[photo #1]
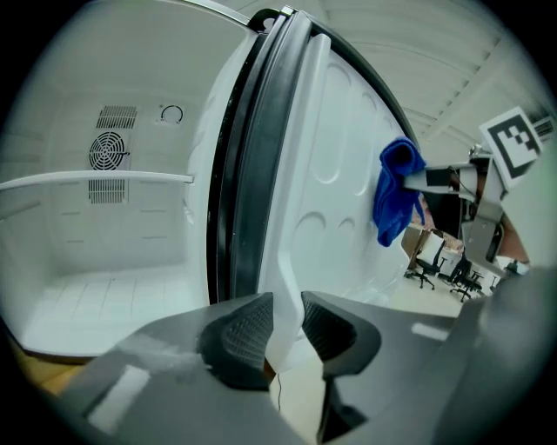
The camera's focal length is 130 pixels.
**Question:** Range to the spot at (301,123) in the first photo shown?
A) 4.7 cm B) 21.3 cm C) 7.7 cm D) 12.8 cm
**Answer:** C) 7.7 cm

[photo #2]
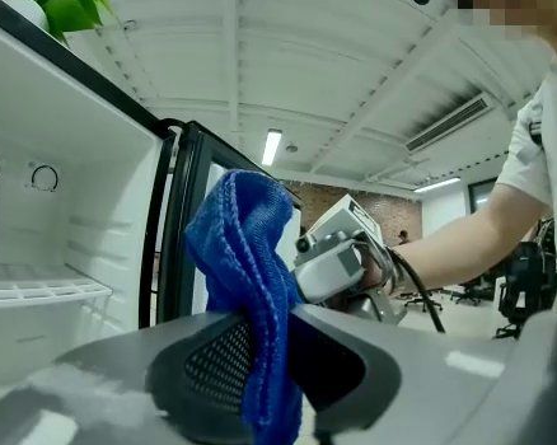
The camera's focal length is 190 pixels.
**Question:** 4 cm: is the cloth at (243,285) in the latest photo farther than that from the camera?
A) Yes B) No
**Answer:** A) Yes

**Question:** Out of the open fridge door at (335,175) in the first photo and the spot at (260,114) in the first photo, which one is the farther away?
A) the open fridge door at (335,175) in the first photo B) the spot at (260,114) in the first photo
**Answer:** A) the open fridge door at (335,175) in the first photo

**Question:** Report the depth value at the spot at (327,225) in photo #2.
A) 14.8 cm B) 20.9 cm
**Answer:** B) 20.9 cm

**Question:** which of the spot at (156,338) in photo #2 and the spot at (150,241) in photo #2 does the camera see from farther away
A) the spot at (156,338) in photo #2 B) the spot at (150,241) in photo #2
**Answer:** B) the spot at (150,241) in photo #2

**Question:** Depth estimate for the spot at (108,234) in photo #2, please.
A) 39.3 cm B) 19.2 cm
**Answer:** B) 19.2 cm

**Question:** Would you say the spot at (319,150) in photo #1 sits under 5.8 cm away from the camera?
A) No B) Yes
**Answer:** A) No

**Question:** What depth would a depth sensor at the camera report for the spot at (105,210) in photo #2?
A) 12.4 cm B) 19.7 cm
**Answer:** B) 19.7 cm

